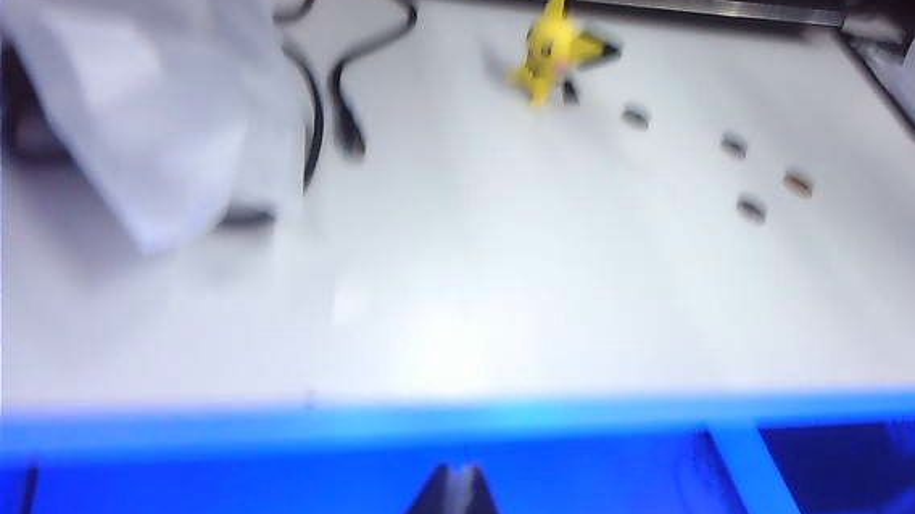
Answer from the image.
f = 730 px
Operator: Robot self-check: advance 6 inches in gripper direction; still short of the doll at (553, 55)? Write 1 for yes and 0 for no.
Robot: 1
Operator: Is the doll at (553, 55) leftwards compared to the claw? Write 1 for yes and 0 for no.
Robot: 0
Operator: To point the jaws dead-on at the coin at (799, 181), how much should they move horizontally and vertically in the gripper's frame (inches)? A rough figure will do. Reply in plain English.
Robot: Move 7 inches to the right and 6 inches down.
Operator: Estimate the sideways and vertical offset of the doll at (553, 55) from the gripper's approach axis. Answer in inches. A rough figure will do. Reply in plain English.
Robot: In gripper coordinates, pointing the fingers straight at the doll at (553, 55) calls for a shift of 1 inch to the right and 2 inches down.
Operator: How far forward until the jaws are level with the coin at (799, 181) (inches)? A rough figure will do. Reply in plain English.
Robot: 14 inches forward.
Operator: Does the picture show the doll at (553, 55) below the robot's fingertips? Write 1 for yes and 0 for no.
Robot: 0.
